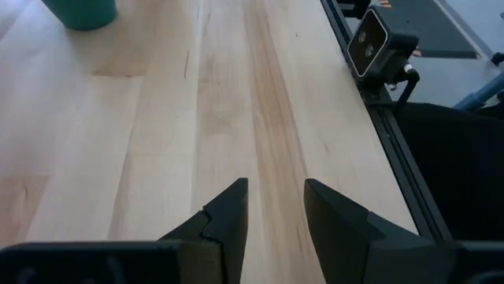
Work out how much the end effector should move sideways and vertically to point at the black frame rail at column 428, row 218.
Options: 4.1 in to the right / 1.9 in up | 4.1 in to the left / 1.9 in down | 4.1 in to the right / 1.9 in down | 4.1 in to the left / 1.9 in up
4.1 in to the right / 1.9 in down
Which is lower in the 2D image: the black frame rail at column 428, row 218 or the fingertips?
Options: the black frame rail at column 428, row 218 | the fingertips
the black frame rail at column 428, row 218
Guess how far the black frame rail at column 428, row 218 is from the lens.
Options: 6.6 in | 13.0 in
6.6 in
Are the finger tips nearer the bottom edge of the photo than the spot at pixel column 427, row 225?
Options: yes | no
no
